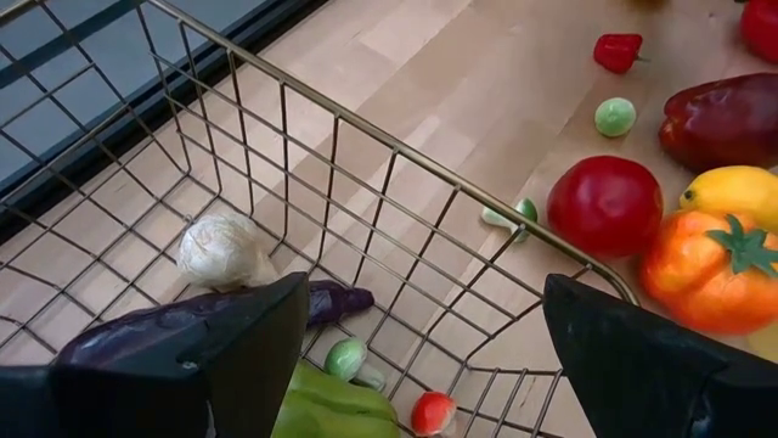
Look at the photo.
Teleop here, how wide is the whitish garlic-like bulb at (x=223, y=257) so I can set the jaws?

4.4 cm

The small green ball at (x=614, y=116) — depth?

31.6 cm

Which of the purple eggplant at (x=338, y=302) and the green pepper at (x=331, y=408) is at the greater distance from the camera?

the purple eggplant

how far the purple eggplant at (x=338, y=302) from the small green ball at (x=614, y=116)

26.4 cm

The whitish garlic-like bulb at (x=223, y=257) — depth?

21.7 cm

